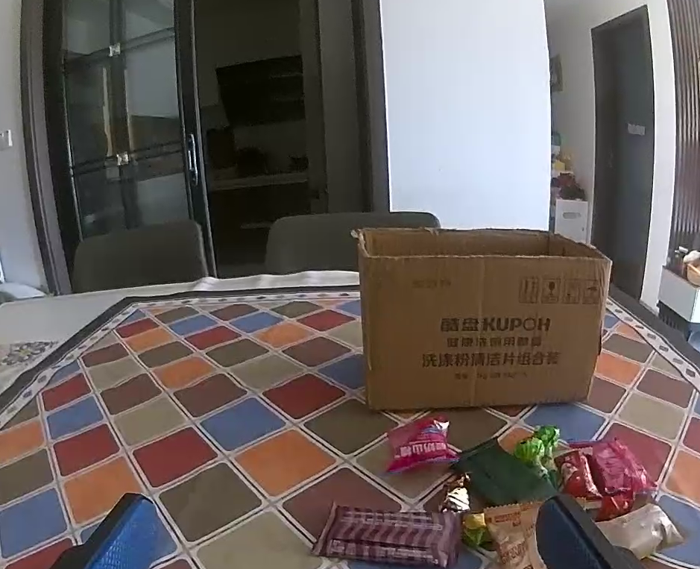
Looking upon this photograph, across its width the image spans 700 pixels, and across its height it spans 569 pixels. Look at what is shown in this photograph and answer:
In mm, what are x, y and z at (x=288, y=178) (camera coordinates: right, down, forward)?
(-470, -837, 3509)

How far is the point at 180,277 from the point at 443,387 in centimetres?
80.2

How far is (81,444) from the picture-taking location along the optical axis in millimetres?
384

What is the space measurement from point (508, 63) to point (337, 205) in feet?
2.868

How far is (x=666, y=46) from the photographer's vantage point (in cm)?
196.8

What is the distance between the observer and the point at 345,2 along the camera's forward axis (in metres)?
1.538

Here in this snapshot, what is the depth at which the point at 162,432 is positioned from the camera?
40.4cm

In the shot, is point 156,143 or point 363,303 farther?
point 156,143

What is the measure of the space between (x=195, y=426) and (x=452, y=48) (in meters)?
1.508

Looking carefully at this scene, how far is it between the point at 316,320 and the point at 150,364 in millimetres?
246

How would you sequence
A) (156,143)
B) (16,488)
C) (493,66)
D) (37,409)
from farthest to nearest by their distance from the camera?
(156,143), (493,66), (37,409), (16,488)

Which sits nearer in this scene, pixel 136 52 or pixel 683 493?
pixel 683 493

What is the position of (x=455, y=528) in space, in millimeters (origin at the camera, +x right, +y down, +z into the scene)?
(69, 155, 260)

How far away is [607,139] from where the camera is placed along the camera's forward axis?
3.124 metres

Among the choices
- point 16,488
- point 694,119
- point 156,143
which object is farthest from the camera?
point 694,119

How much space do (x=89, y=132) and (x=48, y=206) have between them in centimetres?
38.2

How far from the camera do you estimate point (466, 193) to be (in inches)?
62.65

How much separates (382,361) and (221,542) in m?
0.206

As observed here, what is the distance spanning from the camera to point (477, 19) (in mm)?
1402

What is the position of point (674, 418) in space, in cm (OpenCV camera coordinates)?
(33.5, 12.1, 37.0)

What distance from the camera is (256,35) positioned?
3.278 meters

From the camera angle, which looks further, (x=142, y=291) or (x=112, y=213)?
(x=112, y=213)

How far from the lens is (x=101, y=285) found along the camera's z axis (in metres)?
1.022
